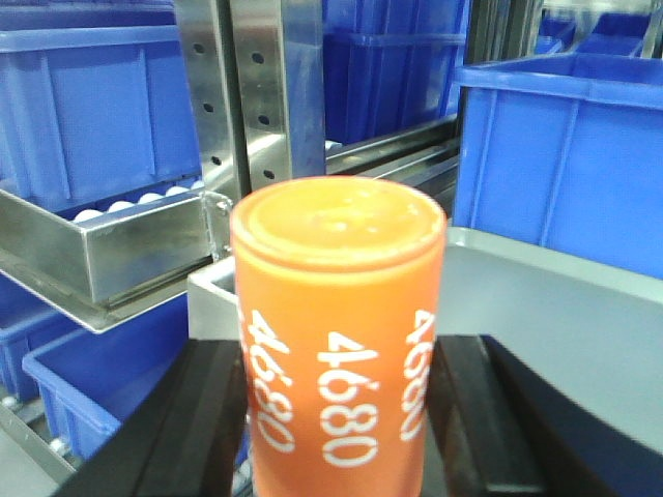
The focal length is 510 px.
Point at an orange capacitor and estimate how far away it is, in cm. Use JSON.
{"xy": [337, 260], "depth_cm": 8.6}
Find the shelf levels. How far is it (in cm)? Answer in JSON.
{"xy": [143, 247], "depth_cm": 47.7}
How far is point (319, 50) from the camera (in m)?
0.428
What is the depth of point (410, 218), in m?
0.101
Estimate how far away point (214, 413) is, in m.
0.087
